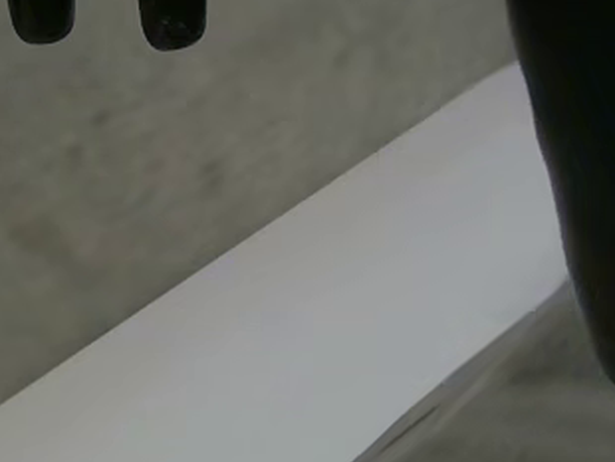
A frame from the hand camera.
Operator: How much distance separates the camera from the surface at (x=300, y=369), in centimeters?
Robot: Seen from the camera, the surface at (x=300, y=369) lies at a depth of 50.7 cm.
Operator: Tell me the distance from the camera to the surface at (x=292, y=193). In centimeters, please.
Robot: From where the picture was taken, the surface at (x=292, y=193) is about 80.8 cm away.
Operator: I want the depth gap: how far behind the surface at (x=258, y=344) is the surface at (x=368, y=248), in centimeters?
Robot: Relative to the camera, the surface at (x=368, y=248) is deeper than the surface at (x=258, y=344) by 10.1 cm.
